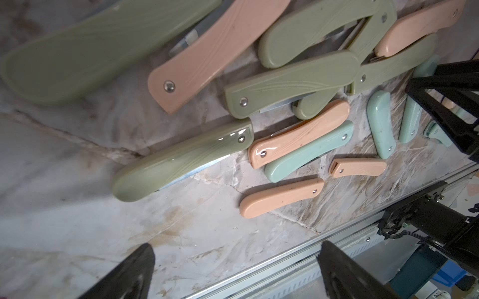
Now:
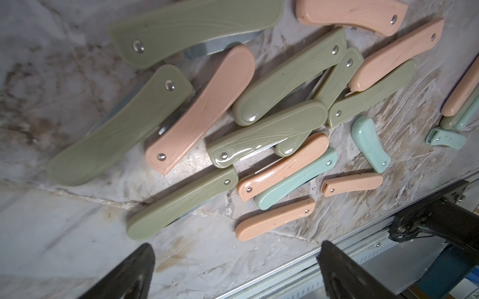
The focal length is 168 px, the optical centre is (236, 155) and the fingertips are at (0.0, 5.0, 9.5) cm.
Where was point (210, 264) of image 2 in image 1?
[206, 247]
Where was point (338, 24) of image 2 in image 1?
out of view
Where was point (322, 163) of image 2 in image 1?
[339, 135]
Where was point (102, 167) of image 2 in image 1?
[87, 82]
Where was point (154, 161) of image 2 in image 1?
[159, 91]
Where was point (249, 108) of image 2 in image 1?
[280, 43]
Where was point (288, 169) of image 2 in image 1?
[306, 135]
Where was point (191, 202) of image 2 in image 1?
[196, 159]
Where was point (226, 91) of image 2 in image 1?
[260, 10]
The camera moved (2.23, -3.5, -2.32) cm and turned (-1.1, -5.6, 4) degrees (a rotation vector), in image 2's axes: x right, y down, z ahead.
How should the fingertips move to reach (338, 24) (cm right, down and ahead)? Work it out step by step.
In image 1: out of view, so can't triangulate
Depth ≈ 11.7 cm
Right of the camera ≈ 7.1 cm
Down from the camera ≈ -8.6 cm
From the fingertips = (right, down, depth) - fingertips = (7.1, -8.6, 11.7) - (0.0, 5.0, 9.5) = (7.1, -13.6, 2.2) cm
Would closing now pinch that exact spot? no
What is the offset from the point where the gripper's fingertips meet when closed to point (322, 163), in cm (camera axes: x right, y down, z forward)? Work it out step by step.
In image 1: (339, 135)
Lens distortion: small
Without the rotation = (339, 135) rotated by (1.1, 5.6, -4) degrees = (362, 122)
Parallax in y = 122 - 163 = -41 px
Pixels from centre = 122 - 155 = -33 px
Depth = (focal length × move down - pixels from centre × move ahead) / parallax = (168 × (-3.5) - (-33) × (-2.32)) / (-41) = (-588 - 76.56) / (-41) = -664.56 / (-41) = 16.2 cm
Right of the camera = (x - centre x) × depth / focal length = (322 - 236) × 16.2 / 168 = 8.3 cm
Down from the camera = (y - centre y) × depth / focal length = (163 - 155) × 16.2 / 168 = 0.8 cm
From the fingertips = (right, down, depth) - fingertips = (8.3, 0.8, 16.2) - (0.0, 5.0, 9.5) = (8.3, -4.2, 6.7) cm
Would closing now pinch that exact spot? no
